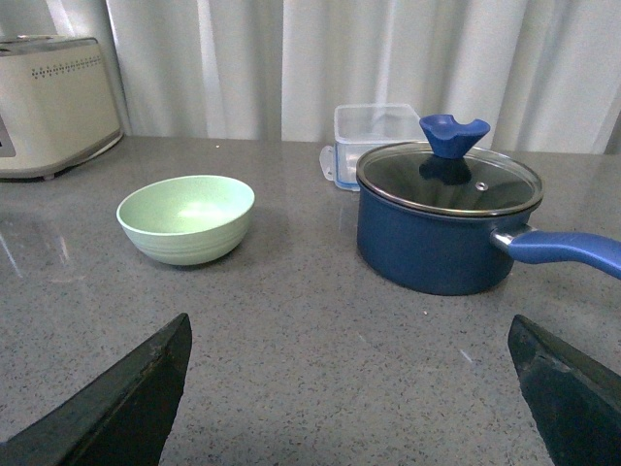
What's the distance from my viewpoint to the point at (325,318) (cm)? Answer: around 31.8 centimeters
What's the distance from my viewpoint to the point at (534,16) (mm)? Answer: around 591 millimeters
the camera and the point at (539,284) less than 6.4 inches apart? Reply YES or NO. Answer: NO
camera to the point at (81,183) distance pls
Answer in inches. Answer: around 22.4 inches
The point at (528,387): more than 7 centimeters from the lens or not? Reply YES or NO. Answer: YES
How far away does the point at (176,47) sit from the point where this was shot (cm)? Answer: around 68.0 centimeters
